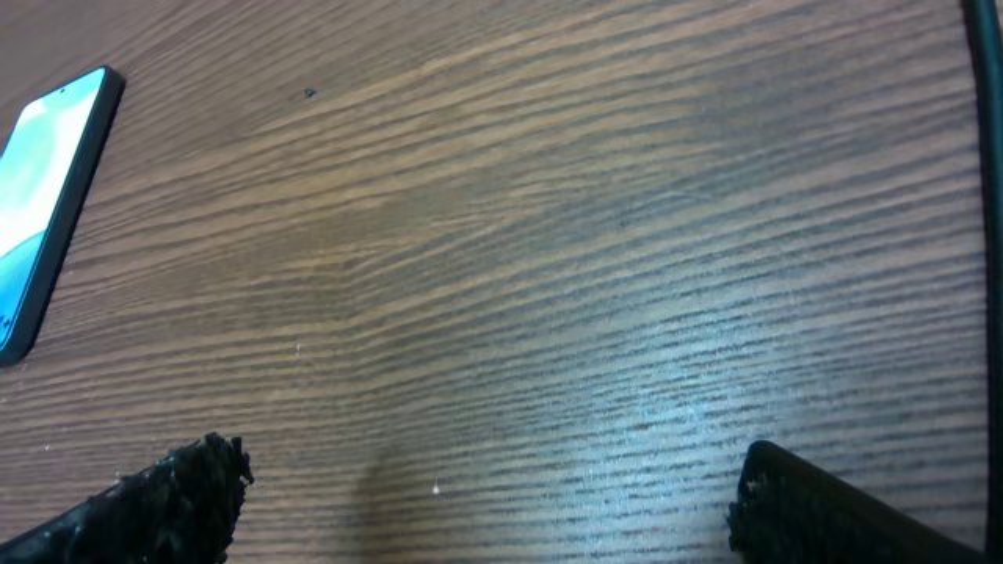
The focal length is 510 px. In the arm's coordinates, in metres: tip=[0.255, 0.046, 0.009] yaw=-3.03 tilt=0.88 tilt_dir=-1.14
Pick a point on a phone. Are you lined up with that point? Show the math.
Phone: at (50, 155)
Going straight down, the gripper lands at: (532, 471)
Gap right in the image: about -0.245 m
Gap up in the image: about 0.146 m
Image right, in the arm's axes = (cos(yaw), sin(yaw)) = (cos(-3.03), sin(-3.03)) = (-0.994, -0.111)
Image up, in the arm's axes = (-sin(yaw), cos(yaw)) = (0.111, -0.994)
Move = gap right * image right + gap up * image up = -0.245 * (-0.994, -0.111) + 0.146 * (0.111, -0.994) = (0.260, -0.118) m
Target = tip + move = (0.255, 0.046) + (0.260, -0.118) = (0.515, -0.072) m
Length of the move = sqrt(0.260^2 + (-0.118)^2) = 0.286 m
Lined up (within 0.02 m)? 0.286 >= 0.02, so no
